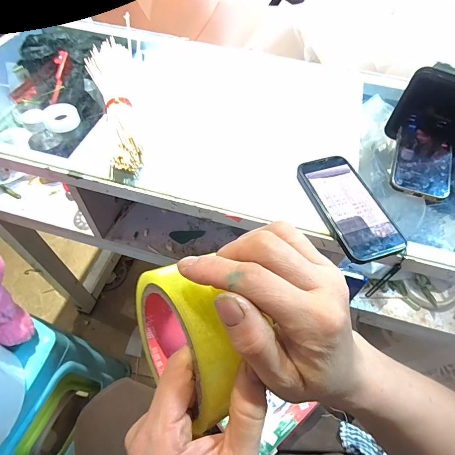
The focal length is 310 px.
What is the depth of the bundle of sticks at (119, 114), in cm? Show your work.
Edge pixels: (103, 41), (138, 174)
Real size ~ 21.8 cm
Size in pixels = sqrt((138 - 103)**2 + (174 - 41)**2) = 138 px
Distance = focal length * real size / size in pixels = 310 * 21.8 / 138 = 49.0 cm
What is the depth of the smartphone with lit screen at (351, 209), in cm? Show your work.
Edge pixels: (312, 160), (383, 257)
Real size ~ 15.4 cm
Size in pixels = sqrt((383 - 312)**2 + (257 - 160)**2) = 120 px
Distance = focal length * real size / size in pixels = 310 * 15.4 / 120 = 39.8 cm
